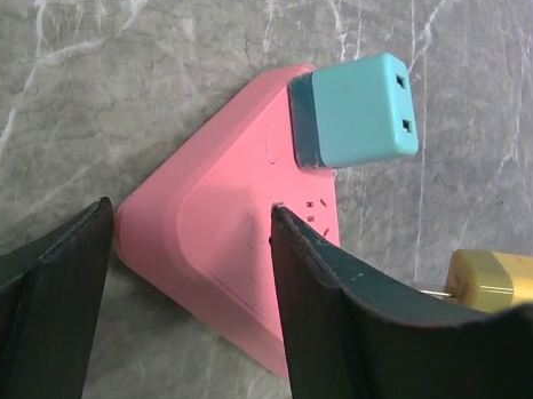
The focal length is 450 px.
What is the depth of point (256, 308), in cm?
15.8
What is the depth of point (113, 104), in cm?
18.3
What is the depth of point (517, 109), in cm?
52.4
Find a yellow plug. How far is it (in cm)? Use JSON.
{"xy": [486, 280], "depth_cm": 15.6}
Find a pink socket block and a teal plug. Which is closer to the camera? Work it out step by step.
Pink socket block: at (193, 231), depth: about 13.8 cm
Teal plug: at (351, 109), depth: about 17.5 cm
Depths: 13.8 < 17.5
Closer to the camera: pink socket block
